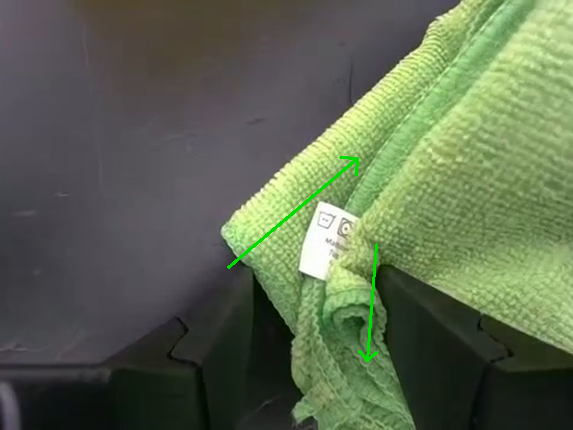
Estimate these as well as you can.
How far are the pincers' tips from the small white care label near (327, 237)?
~1.4 centimeters

